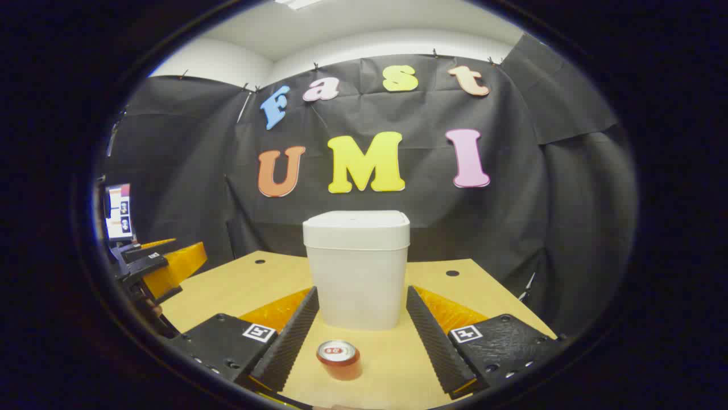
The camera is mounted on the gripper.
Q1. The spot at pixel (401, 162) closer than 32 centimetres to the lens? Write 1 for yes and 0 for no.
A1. 0

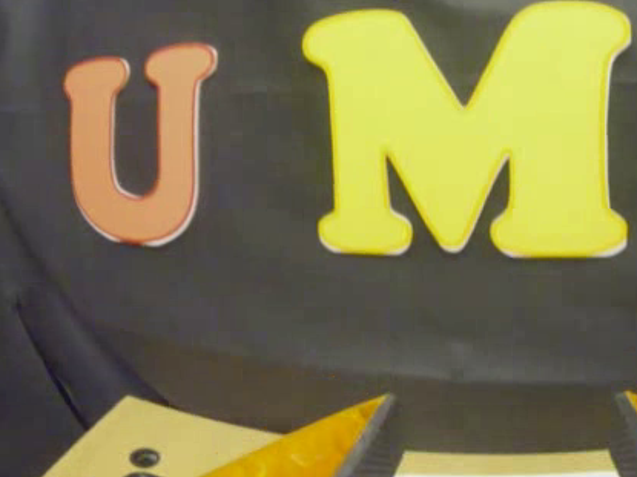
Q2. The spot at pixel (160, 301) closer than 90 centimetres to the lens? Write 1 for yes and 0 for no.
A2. 1

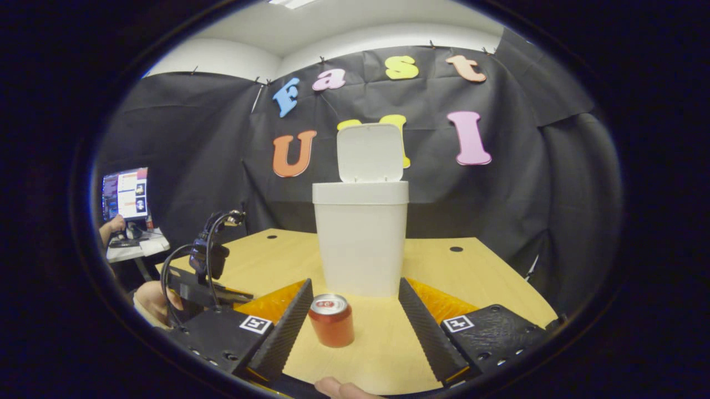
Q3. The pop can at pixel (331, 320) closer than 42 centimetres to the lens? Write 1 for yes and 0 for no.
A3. 1

